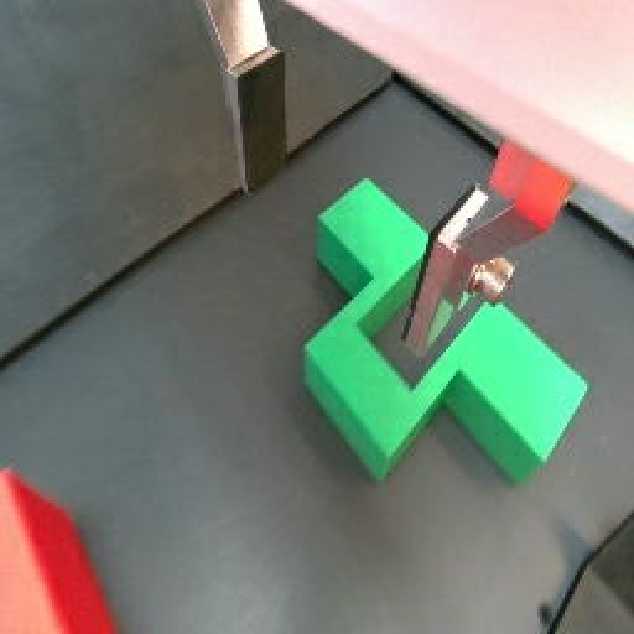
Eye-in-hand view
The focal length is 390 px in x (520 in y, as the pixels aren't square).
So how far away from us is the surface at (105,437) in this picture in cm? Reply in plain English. 21.4 centimeters, roughly.
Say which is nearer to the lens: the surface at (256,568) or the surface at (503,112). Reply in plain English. The surface at (503,112), by the look of it.
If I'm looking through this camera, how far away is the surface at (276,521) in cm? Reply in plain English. I'd say 19.6 centimeters.
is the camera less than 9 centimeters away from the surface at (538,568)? No
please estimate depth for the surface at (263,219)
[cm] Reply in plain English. The camera is 28.8 centimeters from the surface at (263,219).
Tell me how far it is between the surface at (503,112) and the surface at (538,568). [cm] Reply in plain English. My estimate is 18.9 centimeters.
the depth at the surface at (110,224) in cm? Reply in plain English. Close to 24.9 centimeters.
